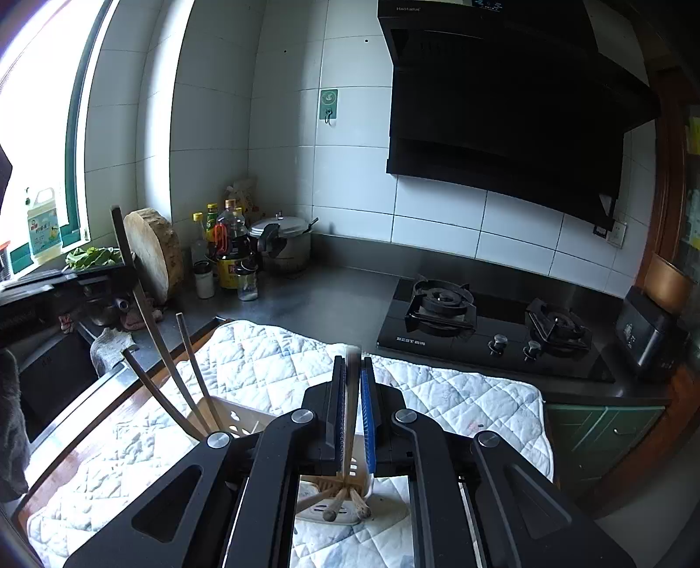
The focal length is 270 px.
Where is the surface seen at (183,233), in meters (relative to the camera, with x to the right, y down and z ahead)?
(-0.568, -0.221, 0.783)

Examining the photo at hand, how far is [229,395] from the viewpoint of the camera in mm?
424

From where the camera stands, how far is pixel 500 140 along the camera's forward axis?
2.112ft

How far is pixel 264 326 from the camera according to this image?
2.041 feet

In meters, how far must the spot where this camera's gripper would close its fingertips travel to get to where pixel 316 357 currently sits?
0.420

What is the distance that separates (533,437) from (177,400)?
636 mm

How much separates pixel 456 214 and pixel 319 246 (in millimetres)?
537

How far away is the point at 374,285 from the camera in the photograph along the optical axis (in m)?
0.923

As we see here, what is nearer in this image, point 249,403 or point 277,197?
point 249,403

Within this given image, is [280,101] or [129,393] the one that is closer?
[129,393]

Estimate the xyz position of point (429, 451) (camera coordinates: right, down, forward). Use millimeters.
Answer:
(21, 40, 60)

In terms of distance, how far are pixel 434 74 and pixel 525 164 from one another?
410 mm

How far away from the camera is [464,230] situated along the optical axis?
0.889 m

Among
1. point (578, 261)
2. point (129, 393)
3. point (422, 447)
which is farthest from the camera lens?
point (578, 261)

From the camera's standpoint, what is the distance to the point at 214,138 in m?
0.782

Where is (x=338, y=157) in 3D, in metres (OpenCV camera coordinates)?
(-0.039, -0.525, 0.910)

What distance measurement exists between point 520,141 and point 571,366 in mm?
695

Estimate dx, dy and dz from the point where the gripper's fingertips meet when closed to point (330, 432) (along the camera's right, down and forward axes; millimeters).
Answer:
(-7, 3, -56)

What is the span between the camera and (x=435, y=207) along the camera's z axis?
2.910 ft

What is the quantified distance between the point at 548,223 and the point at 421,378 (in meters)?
0.776

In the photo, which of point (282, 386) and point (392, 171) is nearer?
point (282, 386)

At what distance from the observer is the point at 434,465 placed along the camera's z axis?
5.5 cm

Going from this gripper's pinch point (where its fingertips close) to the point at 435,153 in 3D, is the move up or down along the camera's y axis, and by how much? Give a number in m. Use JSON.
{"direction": "up", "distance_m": 0.500}

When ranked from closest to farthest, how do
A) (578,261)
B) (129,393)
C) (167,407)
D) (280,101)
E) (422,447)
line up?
(422,447) < (167,407) < (129,393) < (578,261) < (280,101)

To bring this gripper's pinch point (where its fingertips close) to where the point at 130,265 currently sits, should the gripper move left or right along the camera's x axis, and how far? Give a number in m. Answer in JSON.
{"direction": "left", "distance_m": 0.137}

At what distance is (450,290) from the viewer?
801 mm

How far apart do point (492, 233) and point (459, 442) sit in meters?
0.968
